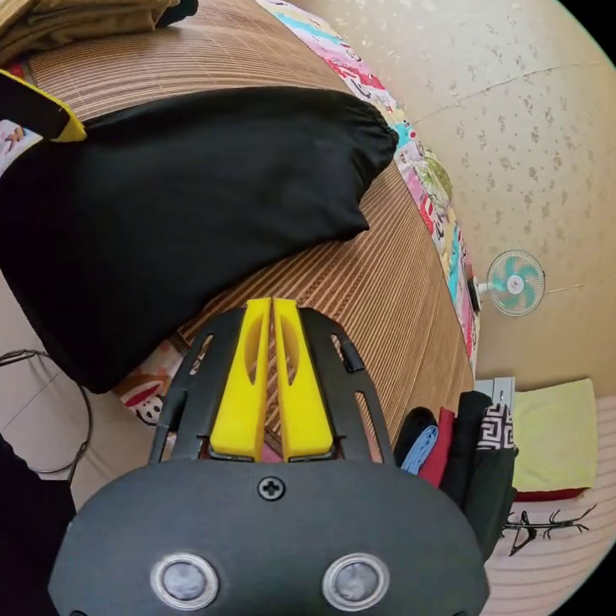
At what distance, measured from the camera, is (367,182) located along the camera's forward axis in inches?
16.47

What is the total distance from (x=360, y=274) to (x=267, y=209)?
223mm

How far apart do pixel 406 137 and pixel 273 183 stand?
121.0cm

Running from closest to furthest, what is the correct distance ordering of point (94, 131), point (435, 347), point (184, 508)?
point (184, 508) → point (94, 131) → point (435, 347)

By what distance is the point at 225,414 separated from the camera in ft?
0.208

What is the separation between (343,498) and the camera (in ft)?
0.142

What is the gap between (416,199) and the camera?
0.830 m

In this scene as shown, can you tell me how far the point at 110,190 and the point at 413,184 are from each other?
104.2 centimetres

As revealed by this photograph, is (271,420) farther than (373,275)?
No

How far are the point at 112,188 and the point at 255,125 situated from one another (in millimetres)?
202

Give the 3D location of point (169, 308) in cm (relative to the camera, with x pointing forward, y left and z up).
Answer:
(15.9, 10.6, -0.1)

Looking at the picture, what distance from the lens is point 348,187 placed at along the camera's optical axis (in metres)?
0.340

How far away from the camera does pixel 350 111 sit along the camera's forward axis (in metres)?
0.419

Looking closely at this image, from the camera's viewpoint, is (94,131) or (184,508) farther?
(94,131)

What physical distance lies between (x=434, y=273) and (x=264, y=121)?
722 millimetres

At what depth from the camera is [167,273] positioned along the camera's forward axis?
161 millimetres

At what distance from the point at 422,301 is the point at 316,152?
48.1 cm

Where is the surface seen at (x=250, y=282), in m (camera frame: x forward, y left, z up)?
(0.243, 0.061, 0.027)

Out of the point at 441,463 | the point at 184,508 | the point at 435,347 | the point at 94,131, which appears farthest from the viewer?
the point at 435,347

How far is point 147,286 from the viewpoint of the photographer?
0.152 meters

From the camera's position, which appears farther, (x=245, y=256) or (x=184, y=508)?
(x=245, y=256)

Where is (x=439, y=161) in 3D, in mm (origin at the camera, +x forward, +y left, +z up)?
(1133, -811, 848)

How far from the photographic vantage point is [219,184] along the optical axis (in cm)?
19.7
